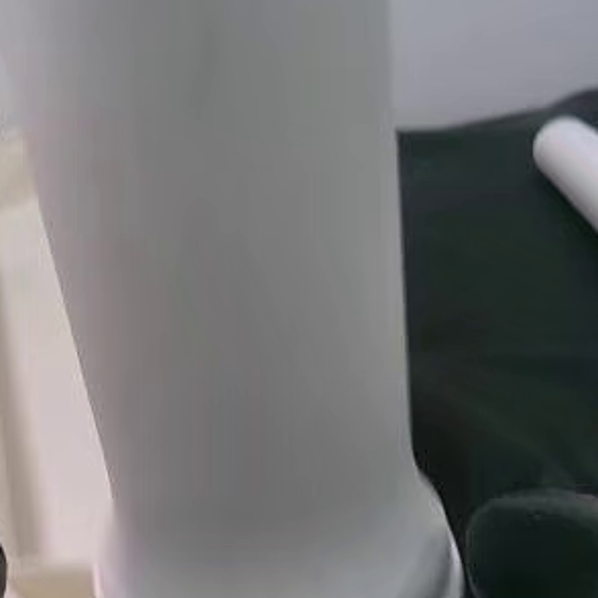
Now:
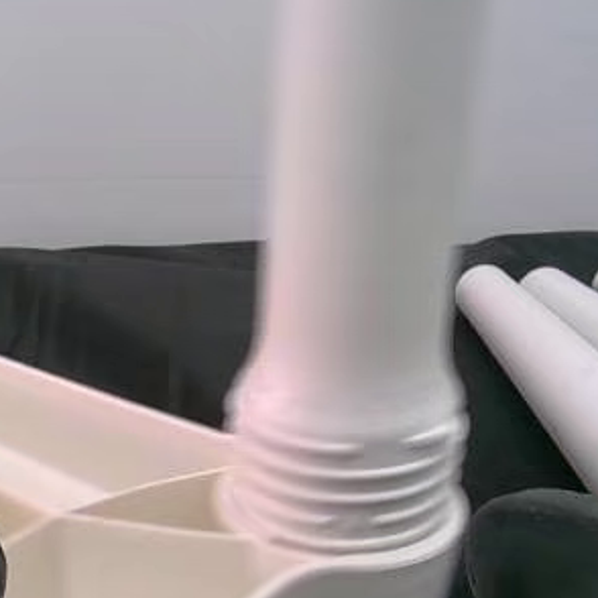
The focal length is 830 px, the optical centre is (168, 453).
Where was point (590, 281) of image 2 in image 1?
out of view
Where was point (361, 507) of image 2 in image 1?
moved
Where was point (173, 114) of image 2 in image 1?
hidden
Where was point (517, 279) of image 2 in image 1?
out of view
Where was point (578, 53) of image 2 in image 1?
out of view
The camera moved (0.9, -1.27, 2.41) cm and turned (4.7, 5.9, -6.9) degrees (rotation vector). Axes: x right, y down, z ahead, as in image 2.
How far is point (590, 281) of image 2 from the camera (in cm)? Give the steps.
Same point in image 1: out of view, so can't triangulate
Depth by eye ≈ 46.5 cm
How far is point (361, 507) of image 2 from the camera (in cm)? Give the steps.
Same point in image 1: it moved, so can't triangulate
Depth by eye ≈ 17.2 cm
